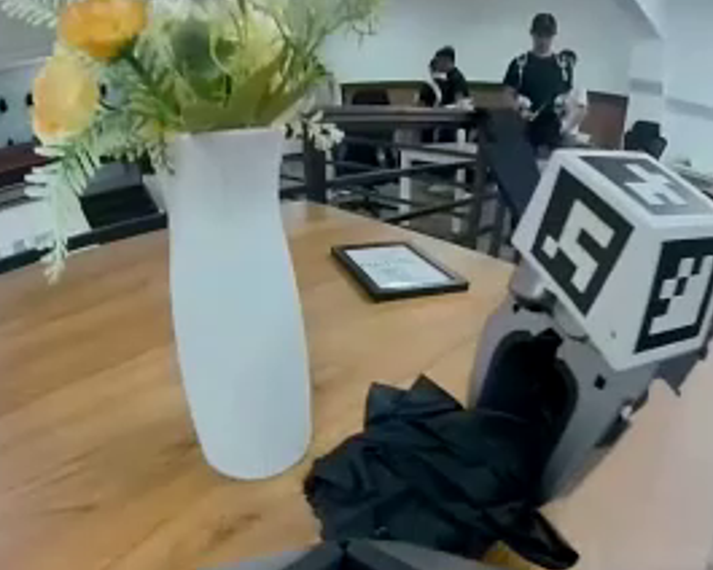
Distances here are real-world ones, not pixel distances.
(1) Calculate the distance from pixel (493, 383) to pixel (410, 356). Roughly is fine. Spell it out.
Solution: Twenty-three centimetres
(2) Depth of pixel (351, 391) from the viewer? Roughly is fine. Spell it out.
Solution: Forty-two centimetres
(3) Please report the distance between the lens and pixel (585, 350). Roughly is fine. Spell it out.
Solution: Twenty-one centimetres
(4) Find the difference in distance from the camera, pixel (316, 157) versus pixel (299, 410). Roughly is fine. Spell it out.
Solution: Ninety-seven centimetres
